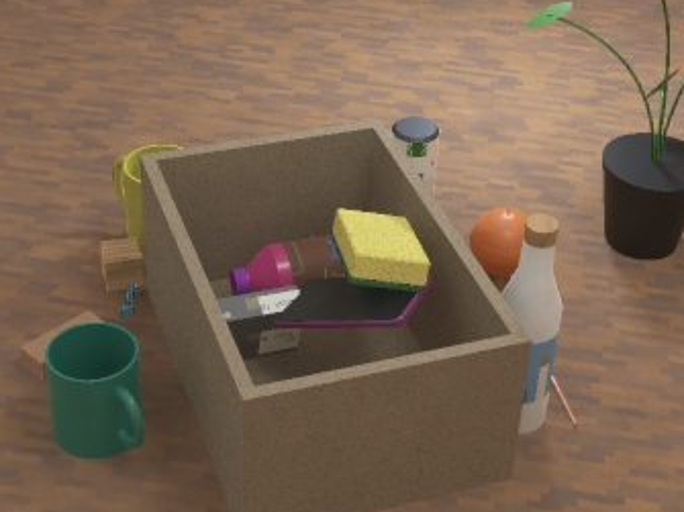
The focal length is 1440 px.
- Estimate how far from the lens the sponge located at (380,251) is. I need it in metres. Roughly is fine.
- 1.3 meters
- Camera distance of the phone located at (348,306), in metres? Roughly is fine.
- 1.4 meters
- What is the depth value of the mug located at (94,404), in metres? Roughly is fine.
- 1.3 meters
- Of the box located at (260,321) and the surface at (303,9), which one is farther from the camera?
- the surface at (303,9)
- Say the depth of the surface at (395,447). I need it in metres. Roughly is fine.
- 1.3 meters
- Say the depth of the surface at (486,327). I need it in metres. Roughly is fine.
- 1.3 meters
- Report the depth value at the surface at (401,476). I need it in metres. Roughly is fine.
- 1.3 meters
